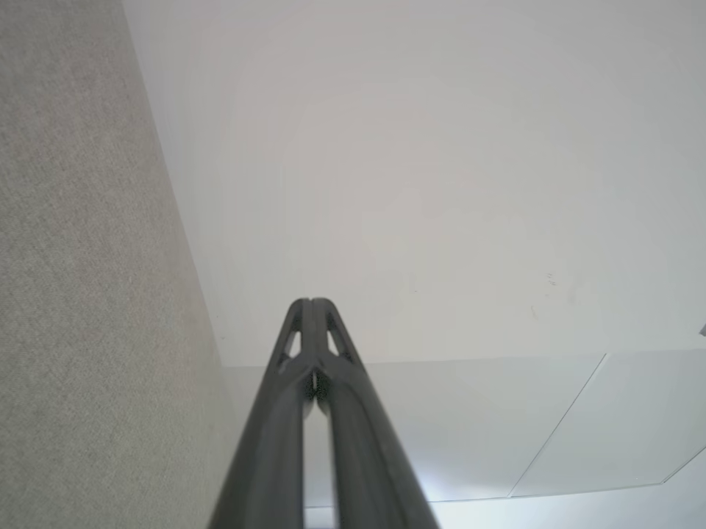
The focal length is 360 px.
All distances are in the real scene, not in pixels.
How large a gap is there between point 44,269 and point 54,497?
126mm

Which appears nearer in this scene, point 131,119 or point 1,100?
point 1,100

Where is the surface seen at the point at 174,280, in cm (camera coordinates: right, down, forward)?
(-18.6, 1.7, 36.5)

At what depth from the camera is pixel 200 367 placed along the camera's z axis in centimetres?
45.0

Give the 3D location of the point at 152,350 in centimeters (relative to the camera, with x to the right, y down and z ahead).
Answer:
(-17.4, 7.6, 30.2)

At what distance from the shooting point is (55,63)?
0.615ft

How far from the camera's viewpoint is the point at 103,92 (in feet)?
0.79

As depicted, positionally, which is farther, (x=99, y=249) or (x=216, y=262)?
(x=216, y=262)

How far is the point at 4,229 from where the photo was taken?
0.15m

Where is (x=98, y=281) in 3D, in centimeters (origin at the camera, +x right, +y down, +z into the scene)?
(-16.7, 1.2, 22.3)

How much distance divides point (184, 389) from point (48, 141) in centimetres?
28.2

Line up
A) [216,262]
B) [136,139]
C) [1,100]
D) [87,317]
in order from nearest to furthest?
[1,100], [87,317], [136,139], [216,262]

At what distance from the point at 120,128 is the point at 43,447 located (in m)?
0.23

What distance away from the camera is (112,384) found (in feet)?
0.78

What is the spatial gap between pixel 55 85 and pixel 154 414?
260mm

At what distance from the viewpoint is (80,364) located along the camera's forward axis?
0.670 ft

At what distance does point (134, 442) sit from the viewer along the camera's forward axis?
0.874 feet

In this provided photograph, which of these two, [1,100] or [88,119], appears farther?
[88,119]

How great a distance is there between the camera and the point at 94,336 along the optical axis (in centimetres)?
21.7

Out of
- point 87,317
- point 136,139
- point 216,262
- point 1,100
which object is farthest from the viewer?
point 216,262

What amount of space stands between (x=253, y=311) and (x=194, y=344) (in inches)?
12.92

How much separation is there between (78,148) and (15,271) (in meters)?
0.09

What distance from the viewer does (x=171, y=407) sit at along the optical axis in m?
0.34
